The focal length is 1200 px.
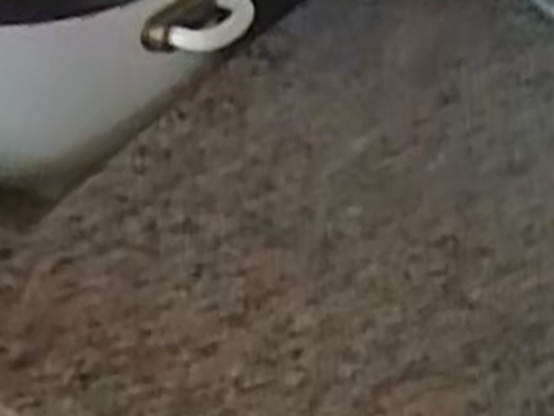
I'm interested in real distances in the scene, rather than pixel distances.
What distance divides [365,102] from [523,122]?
9.1 centimetres

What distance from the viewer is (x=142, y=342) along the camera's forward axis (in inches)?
21.78

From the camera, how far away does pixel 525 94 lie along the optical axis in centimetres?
70.9

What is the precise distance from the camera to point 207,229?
1.987 feet

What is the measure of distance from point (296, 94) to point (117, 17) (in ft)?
0.36

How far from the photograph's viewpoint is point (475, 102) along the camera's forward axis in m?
0.69

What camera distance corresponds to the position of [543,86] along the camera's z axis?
71.0 centimetres

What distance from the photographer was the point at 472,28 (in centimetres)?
74.9

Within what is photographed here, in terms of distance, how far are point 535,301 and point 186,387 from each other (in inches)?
6.68

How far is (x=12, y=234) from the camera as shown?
610 mm

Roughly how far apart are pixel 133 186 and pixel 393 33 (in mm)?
231

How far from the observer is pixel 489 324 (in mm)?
554

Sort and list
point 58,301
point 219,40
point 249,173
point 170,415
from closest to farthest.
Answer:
point 170,415, point 58,301, point 249,173, point 219,40

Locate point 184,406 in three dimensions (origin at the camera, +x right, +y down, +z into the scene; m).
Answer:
(-0.039, 0.085, 0.517)

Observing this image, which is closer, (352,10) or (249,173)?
(249,173)

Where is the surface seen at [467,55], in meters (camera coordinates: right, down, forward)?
(0.117, -0.094, 0.732)

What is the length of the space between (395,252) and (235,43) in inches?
6.58

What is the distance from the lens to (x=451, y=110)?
0.68 m

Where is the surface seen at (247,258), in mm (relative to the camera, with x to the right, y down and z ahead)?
(-14, 25, 587)

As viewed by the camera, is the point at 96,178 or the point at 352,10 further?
the point at 352,10

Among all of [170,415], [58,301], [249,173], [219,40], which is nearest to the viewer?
[170,415]

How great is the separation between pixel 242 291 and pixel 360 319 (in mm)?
59

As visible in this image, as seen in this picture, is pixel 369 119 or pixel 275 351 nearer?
pixel 275 351
